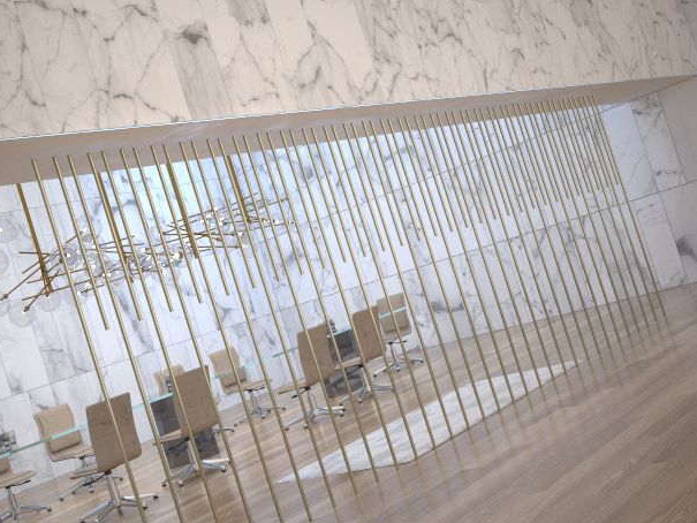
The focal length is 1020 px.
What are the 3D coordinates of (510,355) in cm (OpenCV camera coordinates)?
(183, 107, 1171)

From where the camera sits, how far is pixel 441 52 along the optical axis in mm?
8322

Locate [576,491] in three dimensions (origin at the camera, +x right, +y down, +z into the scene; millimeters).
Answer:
(1120, 1133, 5105)

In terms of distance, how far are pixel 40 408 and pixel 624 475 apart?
1033cm

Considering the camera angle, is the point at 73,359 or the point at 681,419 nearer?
the point at 681,419

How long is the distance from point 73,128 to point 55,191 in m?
10.1

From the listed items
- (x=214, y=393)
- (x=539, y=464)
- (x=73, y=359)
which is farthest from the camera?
(x=214, y=393)

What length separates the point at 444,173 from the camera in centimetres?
1549

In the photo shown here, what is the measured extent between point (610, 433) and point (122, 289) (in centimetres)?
1049

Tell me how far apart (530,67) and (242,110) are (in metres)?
3.99

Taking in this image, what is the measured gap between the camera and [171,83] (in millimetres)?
5888

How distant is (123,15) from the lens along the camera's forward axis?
226 inches

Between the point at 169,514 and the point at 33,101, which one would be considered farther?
the point at 169,514

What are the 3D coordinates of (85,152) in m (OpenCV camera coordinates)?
(-1.53, -0.63, 5.86)

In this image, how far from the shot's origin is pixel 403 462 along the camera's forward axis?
7.17m

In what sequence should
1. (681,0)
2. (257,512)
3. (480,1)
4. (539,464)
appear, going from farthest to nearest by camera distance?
(681,0) → (480,1) → (257,512) → (539,464)

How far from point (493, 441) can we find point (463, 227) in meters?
8.67

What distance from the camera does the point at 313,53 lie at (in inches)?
276

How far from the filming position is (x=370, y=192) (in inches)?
644

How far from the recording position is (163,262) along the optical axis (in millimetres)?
10574

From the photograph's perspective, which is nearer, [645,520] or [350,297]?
[645,520]

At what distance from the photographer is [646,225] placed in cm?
1380

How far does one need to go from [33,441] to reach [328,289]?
8.94 m
